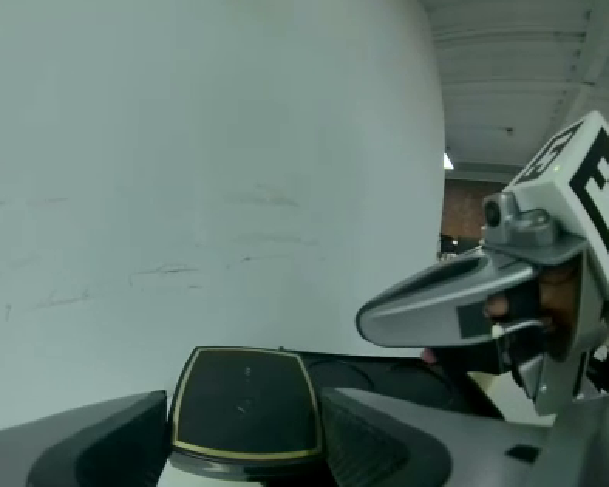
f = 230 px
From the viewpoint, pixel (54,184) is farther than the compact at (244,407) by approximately 5.2 cm.
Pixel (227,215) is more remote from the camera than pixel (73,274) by 14.0 cm.
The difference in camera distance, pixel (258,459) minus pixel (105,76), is -9.1 cm.
